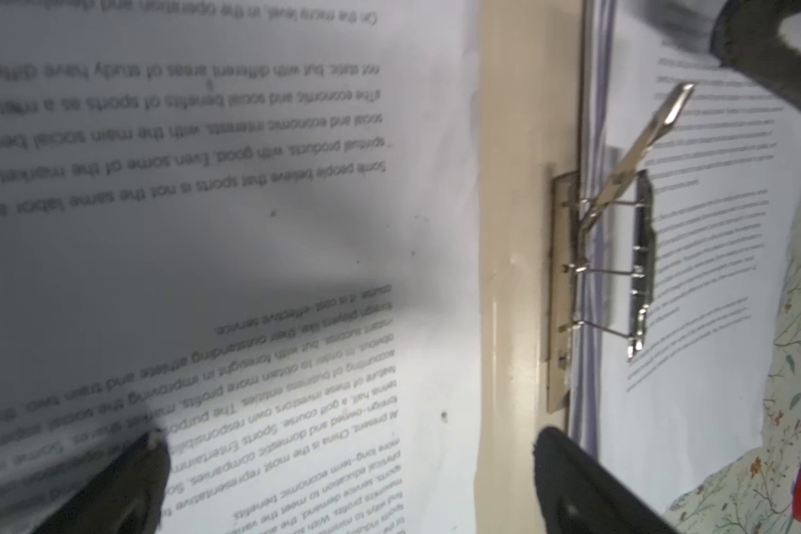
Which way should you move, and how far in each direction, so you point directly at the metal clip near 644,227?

Translate 0.139m right and 0.014m up.

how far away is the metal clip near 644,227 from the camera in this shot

It's roughly 0.173m from the lens.

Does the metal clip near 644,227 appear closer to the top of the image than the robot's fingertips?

Yes.

